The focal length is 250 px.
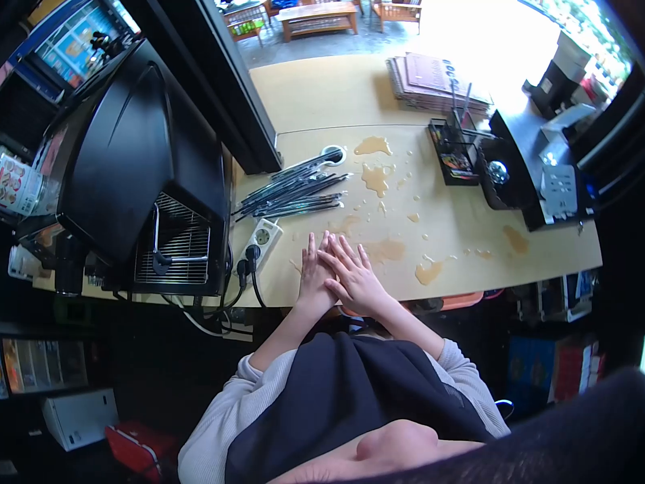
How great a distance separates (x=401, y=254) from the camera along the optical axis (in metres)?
0.552

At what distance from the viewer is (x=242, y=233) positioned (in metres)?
0.591

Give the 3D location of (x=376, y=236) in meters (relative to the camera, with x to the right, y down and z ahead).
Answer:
(0.125, -0.013, 0.565)

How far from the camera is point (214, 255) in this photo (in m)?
0.516

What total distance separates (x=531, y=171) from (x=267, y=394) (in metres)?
0.767

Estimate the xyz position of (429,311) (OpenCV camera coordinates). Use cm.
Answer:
(46.6, 29.5, 97.2)

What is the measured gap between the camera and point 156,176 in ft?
0.932

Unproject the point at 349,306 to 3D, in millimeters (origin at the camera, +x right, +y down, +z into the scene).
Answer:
(49, 115, 432)

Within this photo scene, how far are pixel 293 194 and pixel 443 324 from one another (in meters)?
1.342

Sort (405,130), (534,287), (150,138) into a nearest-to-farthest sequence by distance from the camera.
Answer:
(150,138) < (405,130) < (534,287)

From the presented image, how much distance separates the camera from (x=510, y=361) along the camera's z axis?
116.0 cm

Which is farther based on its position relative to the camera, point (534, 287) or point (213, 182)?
point (534, 287)

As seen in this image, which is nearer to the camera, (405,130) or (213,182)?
(213,182)

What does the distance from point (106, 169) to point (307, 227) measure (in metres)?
0.448

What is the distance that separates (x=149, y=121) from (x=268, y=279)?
0.423 metres

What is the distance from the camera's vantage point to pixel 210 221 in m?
0.519

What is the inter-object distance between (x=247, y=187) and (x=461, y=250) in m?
0.576

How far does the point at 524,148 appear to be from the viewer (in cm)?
49.0

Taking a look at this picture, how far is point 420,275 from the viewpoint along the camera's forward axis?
0.535 m

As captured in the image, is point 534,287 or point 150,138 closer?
point 150,138

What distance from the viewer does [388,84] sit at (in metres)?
0.672

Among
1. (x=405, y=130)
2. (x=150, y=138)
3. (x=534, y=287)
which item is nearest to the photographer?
(x=150, y=138)

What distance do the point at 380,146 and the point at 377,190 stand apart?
5.34 inches
